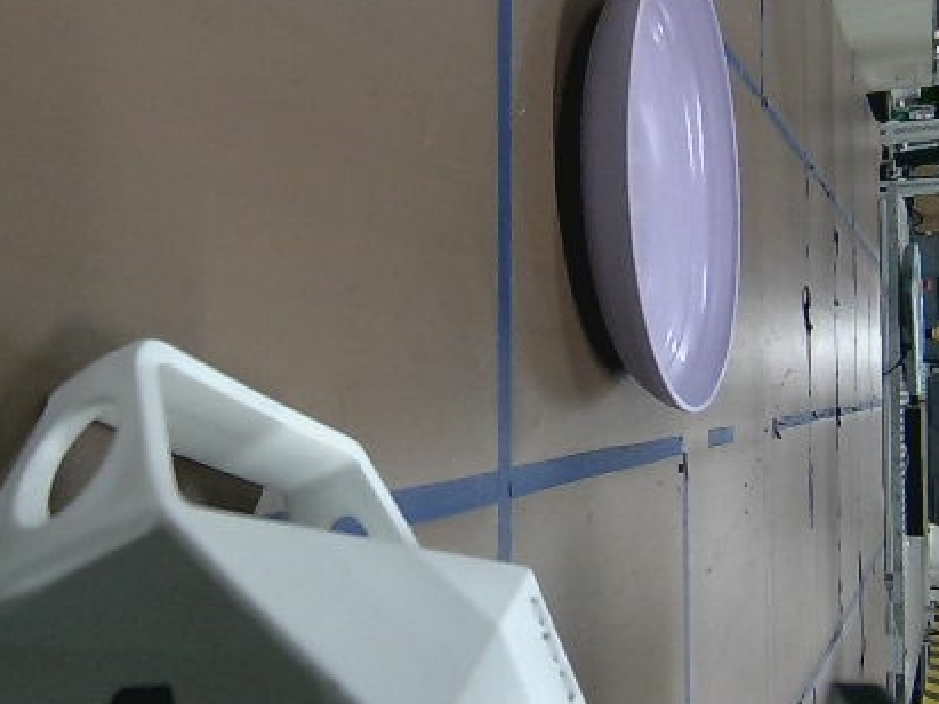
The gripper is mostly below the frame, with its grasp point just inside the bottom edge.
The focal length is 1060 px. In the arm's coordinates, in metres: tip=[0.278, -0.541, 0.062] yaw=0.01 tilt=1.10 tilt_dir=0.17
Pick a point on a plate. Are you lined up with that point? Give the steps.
Plate: pixel (661, 177)
Where the gripper would land, going straight down: (503, 696)
Gap right in the picture ≈ 0.327 m
Gap up in the picture ≈ 0.133 m
Picture right, in the arm's axes = (cos(yaw), sin(yaw)) = (cos(0.01), sin(0.01)) = (1.000, 0.010)
Picture up, in the arm's axes = (-sin(yaw), cos(yaw)) = (-0.010, 1.000)
Move = gap right * picture right + gap up * picture up = 0.327 * (1.000, 0.010) + 0.133 * (-0.010, 1.000) = (0.326, 0.136) m
New position = tip + move = (0.278, -0.541) + (0.326, 0.136) = (0.604, -0.405) m
Distance to move = sqrt(0.326^2 + 0.136^2) = 0.353 m
Lined up (within 0.02 m)? 0.353 >= 0.02, so no
